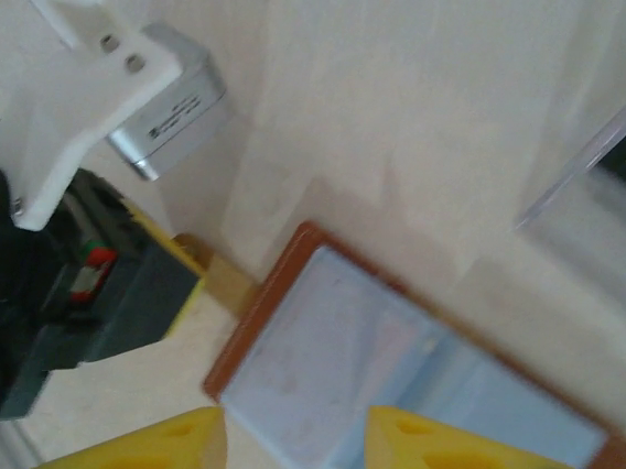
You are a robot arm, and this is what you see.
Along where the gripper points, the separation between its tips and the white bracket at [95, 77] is 0.070 m.
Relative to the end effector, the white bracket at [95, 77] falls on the left.
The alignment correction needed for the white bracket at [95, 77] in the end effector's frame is 0.059 m left and 0.066 m up.
